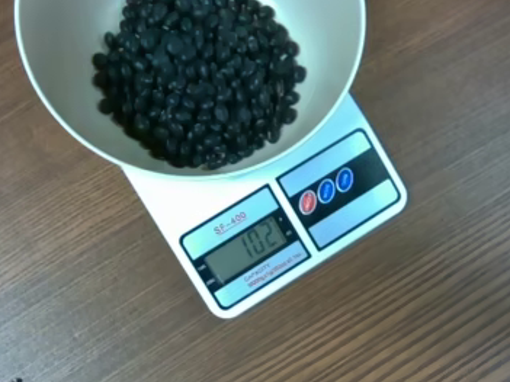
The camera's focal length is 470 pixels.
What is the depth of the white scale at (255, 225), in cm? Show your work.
Actual size ≈ 15.1 cm
Opposite edges: (173, 249), (370, 129)
Size in the image = √((370 − 173)² + (249 − 129)²) = 231 px
Distance = focal length × actual size ÷ size in the image = 470 × 15.1 ÷ 231 = 30.7 cm
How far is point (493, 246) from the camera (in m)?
0.336
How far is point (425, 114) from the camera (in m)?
0.339
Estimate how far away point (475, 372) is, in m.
0.329
